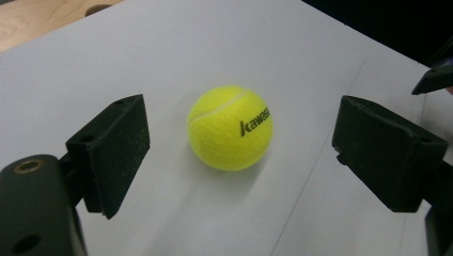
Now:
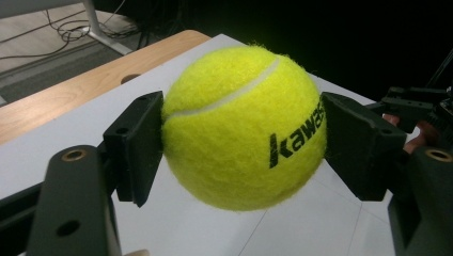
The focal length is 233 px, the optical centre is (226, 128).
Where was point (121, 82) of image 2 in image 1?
[85, 14]
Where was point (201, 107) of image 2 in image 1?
moved
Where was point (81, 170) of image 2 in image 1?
on the gripper
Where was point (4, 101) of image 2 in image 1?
out of view
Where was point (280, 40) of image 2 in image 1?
out of view
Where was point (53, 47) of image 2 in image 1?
out of view
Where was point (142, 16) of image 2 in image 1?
out of view
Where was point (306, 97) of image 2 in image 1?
moved
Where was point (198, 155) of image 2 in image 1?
moved
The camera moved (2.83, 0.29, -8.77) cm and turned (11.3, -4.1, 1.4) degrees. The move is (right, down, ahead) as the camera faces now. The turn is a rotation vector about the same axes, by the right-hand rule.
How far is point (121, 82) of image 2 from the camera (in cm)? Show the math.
Match in image 1: (85, 14)
Lens distortion: small
Without the rotation = (85, 14) rotated by (-11.3, 4.1, -1.4) degrees = (114, 72)
Shift in y = 72 - 82 = -10 px
Pixels from centre = 72 - 128 = -56 px
Depth = (focal length * move down - pixels from centre * move ahead) / shift = (233 * 0.29 - (-56) * (-8.77)) / (-10) = (67.57 - 491.12) / (-10) = -423.55 / (-10) = 42.4 cm
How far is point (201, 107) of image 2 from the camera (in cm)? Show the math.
Match in image 1: it moved, so can't triangulate
Estimated depth ~ 6.6 cm
